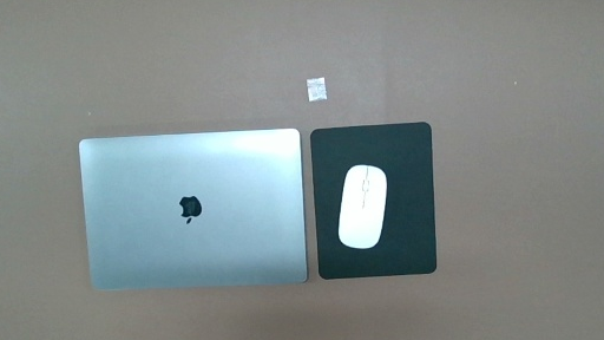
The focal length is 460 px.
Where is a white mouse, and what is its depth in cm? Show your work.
Location: (363, 194)
Edge pixels: (357, 248), (367, 165)
Span in pixels = sqrt((367 - 357)^2 + (248 - 165)^2) = 84 px
True span: about 11.5 cm
Depth = focal length * true span / span in pixels = 460 * 11.5 / 84 = 63.0 cm
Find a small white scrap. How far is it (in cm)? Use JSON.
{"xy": [316, 85], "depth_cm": 61.4}
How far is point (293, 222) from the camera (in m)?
0.623
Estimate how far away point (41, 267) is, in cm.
64.6
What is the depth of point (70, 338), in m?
0.654
